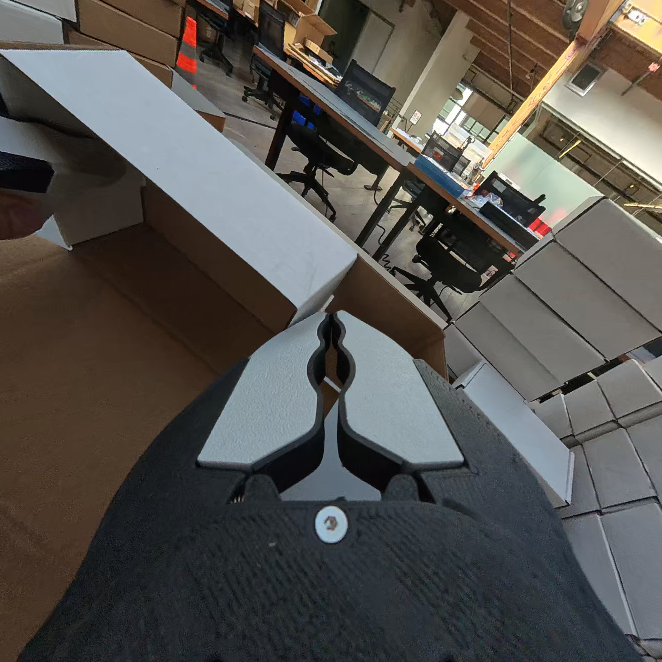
At what distance from the camera does the point at (309, 288) appear?
Answer: About 0.11 meters.
Any idea how far the point at (349, 117) is from the box seen at (200, 186)?
Answer: About 1.98 meters.
What's the extra depth of the point at (349, 117) beyond the point at (74, 479)?
Answer: About 1.53 meters.
What is the distance between the camera and the box seen at (200, 186)?
Answer: About 0.11 meters.
